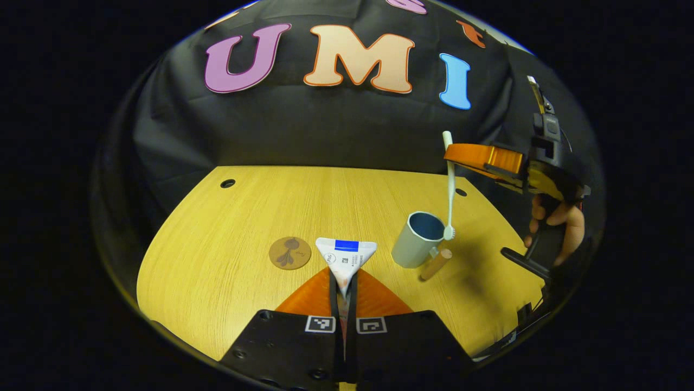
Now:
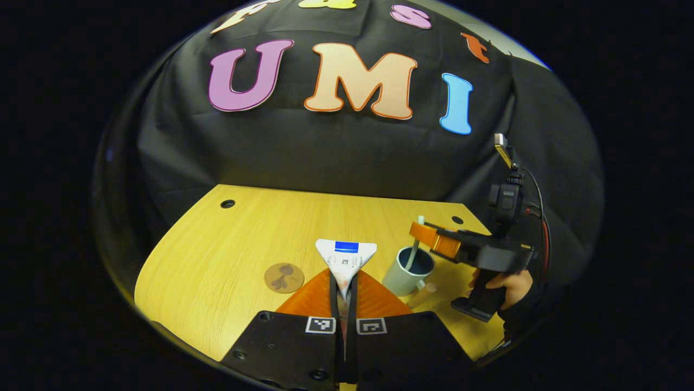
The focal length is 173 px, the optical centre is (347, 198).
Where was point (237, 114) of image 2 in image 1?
[234, 94]
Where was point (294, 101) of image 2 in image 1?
[293, 78]
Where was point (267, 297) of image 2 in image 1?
[273, 275]
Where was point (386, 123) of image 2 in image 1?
[386, 97]
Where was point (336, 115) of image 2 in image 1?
[336, 90]
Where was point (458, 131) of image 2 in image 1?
[458, 106]
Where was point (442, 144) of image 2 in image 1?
[442, 118]
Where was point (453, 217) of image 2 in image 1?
[457, 189]
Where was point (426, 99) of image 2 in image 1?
[425, 76]
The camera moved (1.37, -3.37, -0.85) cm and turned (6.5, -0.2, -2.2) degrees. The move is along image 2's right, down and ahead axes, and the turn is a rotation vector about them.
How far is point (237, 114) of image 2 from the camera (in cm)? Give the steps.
Same point in image 1: (234, 94)
Lens distortion: too large to triangulate
Depth: about 40.5 cm
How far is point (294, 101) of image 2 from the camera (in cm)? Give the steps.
Same point in image 1: (293, 78)
Lens distortion: too large to triangulate
Depth: about 42.5 cm
